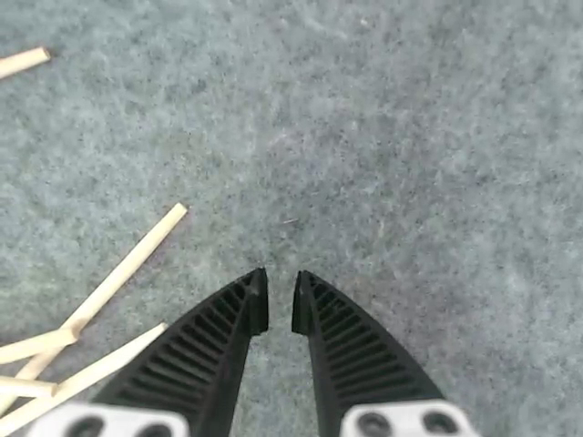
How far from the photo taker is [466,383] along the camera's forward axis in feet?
0.458

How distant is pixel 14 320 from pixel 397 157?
144 millimetres

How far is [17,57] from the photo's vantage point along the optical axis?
0.143 metres

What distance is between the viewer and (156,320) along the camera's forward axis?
0.465 feet

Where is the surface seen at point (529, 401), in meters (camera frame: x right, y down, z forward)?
(0.081, 0.063, 0.139)

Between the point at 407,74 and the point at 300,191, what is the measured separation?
0.055 m

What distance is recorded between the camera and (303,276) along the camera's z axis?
0.422ft

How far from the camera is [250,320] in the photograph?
114 mm

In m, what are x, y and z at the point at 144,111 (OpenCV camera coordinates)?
(-0.050, -0.036, 0.145)

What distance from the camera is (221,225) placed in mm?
143

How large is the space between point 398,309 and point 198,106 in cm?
9.8

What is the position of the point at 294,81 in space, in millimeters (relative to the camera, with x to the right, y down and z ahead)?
(3, -46, 144)

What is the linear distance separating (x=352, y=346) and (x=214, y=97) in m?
0.095

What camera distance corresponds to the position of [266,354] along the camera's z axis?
14.1 cm

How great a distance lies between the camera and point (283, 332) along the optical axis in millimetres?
141

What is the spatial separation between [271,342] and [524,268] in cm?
8.9

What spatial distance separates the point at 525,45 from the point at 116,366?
0.178 metres

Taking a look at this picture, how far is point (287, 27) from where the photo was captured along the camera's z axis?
0.144 meters
